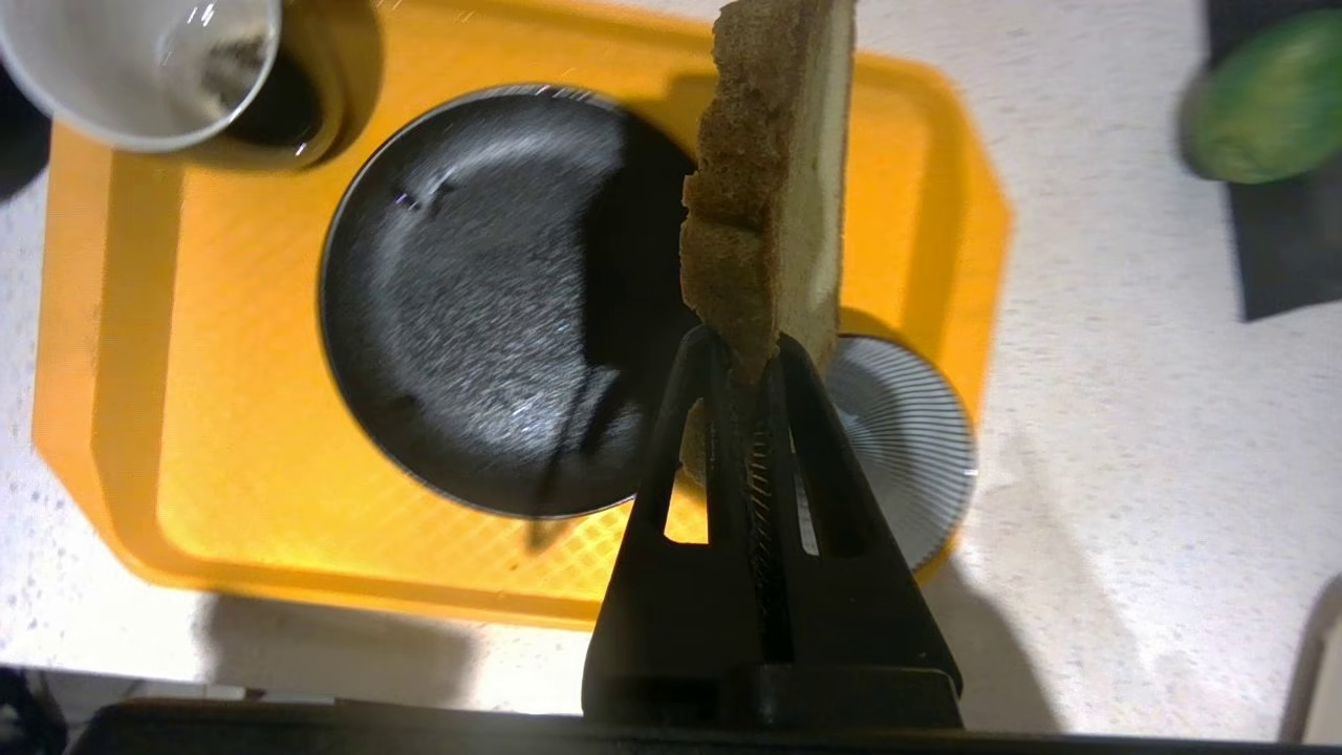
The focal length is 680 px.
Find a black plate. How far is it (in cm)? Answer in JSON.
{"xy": [483, 304], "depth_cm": 32.9}
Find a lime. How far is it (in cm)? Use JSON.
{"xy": [1269, 95], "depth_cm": 31.8}
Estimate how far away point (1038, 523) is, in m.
0.376
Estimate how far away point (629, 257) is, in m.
0.332
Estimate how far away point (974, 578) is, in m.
0.375
